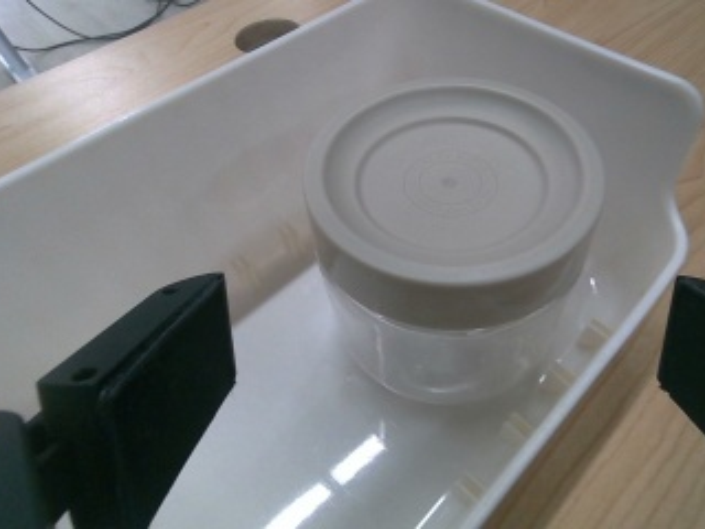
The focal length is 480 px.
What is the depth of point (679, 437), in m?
0.171
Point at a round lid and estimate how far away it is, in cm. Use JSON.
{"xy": [454, 173], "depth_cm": 13.2}
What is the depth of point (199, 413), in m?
0.080
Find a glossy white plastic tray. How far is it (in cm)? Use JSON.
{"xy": [159, 203], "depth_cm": 16.3}
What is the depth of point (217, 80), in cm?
15.5
